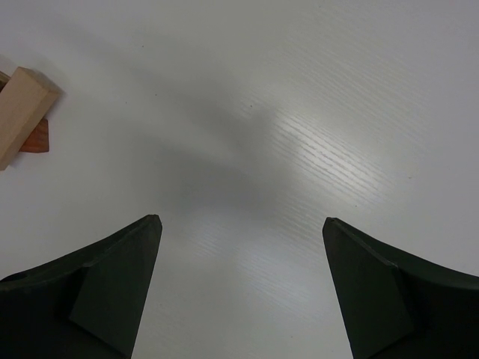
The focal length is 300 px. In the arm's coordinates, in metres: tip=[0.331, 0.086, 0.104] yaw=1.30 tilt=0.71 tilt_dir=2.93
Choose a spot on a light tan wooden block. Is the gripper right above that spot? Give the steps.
Light tan wooden block: at (27, 96)
Going straight down, the gripper lands at: (248, 187)
Error right in the picture ~ -0.176 m
Error up in the picture ~ 0.079 m
Picture right, in the arm's axes = (cos(yaw), sin(yaw)) = (cos(1.30), sin(1.30)) = (0.267, 0.964)
Picture up, in the arm's axes = (-sin(yaw), cos(yaw)) = (-0.964, 0.267)
Move = error right * picture right + error up * picture up = -0.176 * (0.267, 0.964) + 0.079 * (-0.964, 0.267) = (-0.123, -0.149) m
Goal = tip + move = (0.331, 0.086) + (-0.123, -0.149) = (0.208, -0.063) m
Distance to move = sqrt((-0.123)**2 + (-0.149)**2) = 0.193 m
Lined up (within 0.02 m)? 0.193 >= 0.02, so no
